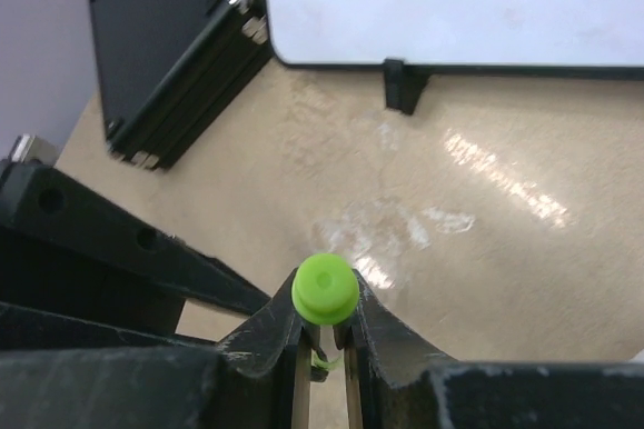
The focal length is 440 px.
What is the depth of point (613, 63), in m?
0.186
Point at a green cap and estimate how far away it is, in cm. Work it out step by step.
Position in the image: (325, 287)
Edges: (291, 289), (358, 289)
Span in the image = 358 - 291 = 67 px
True span: about 1.3 cm
Distance = focal length * true span / span in the image = 440 * 1.3 / 67 = 8.5 cm
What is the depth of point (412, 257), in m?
0.259
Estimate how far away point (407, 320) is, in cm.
25.2
